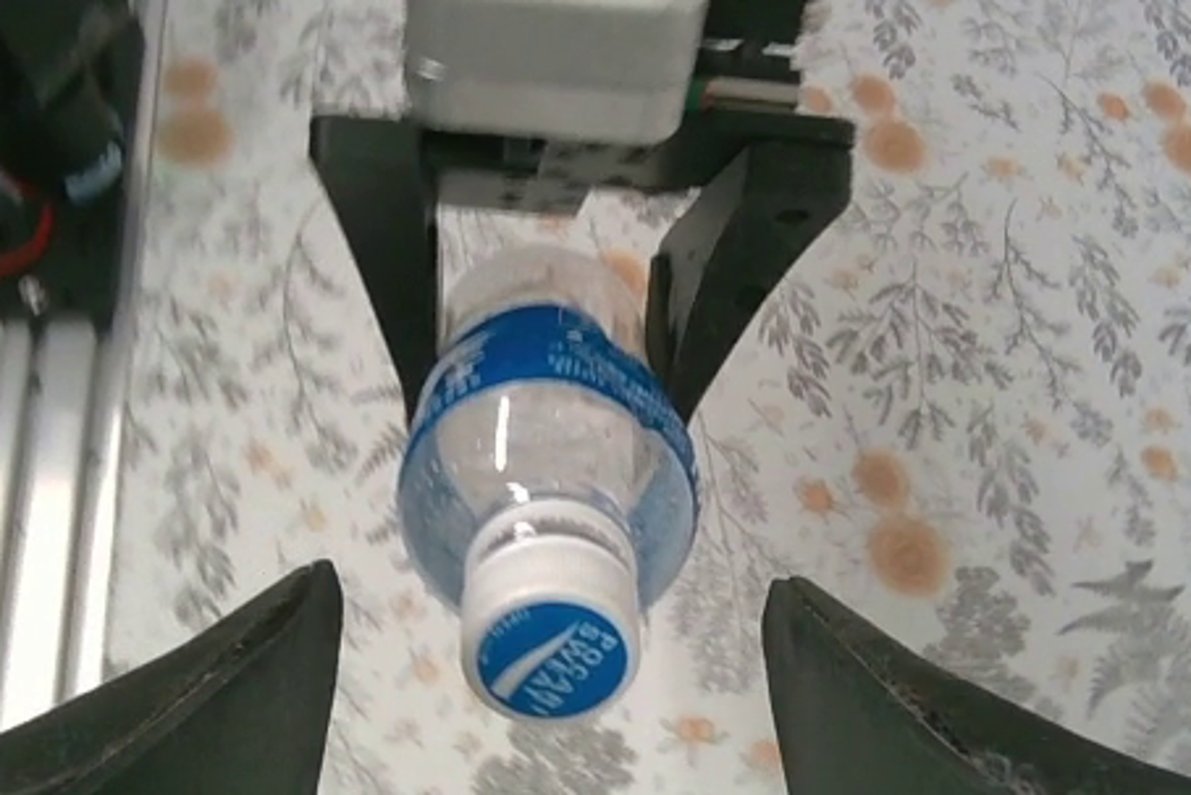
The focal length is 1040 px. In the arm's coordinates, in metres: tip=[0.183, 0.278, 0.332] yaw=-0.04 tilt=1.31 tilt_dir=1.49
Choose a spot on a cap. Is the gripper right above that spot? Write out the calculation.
Cap: pixel (554, 633)
Going straight down, the gripper lands at: (539, 626)
Gap right in the picture ≈ 0.003 m
Gap up in the picture ≈ -0.001 m
Picture right, in the arm's axes = (cos(yaw), sin(yaw)) = (cos(-0.04), sin(-0.04)) = (0.999, -0.040)
Picture up, in the arm's axes = (-sin(yaw), cos(yaw)) = (0.040, 0.999)
Move = gap right · picture right + gap up · picture up = 0.003 · (0.999, -0.040) + (-0.001) · (0.040, 0.999) = (0.003, -0.001) m
New position = tip + move = (0.183, 0.278) + (0.003, -0.001) = (0.186, 0.277) m
Distance to move = √(0.003² + (-0.001)²) = 0.003 m
Lined up (within 0.02 m)? 0.003 < 0.02, so yes
